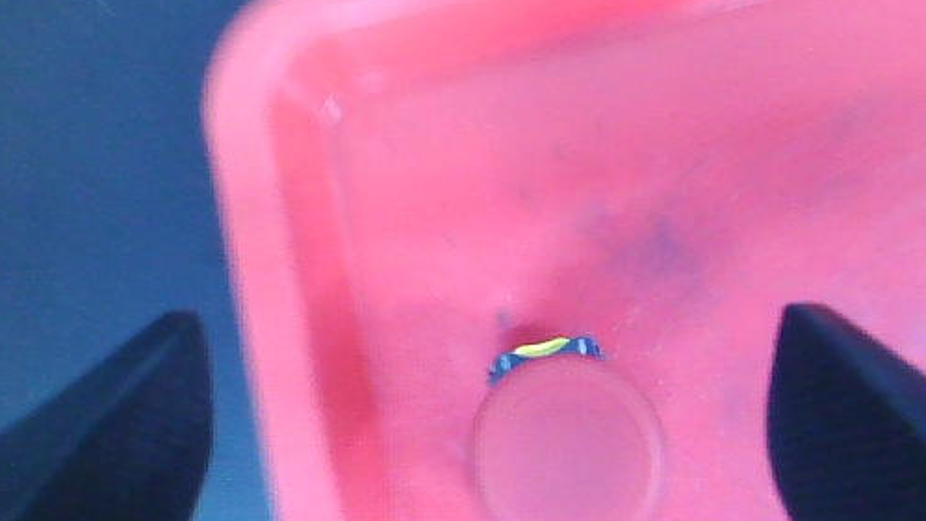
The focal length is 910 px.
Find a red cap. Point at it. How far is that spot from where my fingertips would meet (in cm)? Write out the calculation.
Where the fingertips would meet: pixel (499, 370), depth: about 12.0 cm
Red cap: pixel (570, 462), depth: about 18.1 cm
Ahead = object depth - fingertip depth = 18.1 - 12.0 = 6.1 cm
Right of the fingertips: about 1.4 cm
Down from the fingertips: about 3.3 cm
Straight-line distance = sqrt(ahead^2 + right^2 + down^2) = sqrt(6.1^2 + 1.4^2 + 3.3^2) = 7.1 cm
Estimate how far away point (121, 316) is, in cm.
26.7
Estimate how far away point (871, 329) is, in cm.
25.9
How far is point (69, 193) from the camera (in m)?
0.274
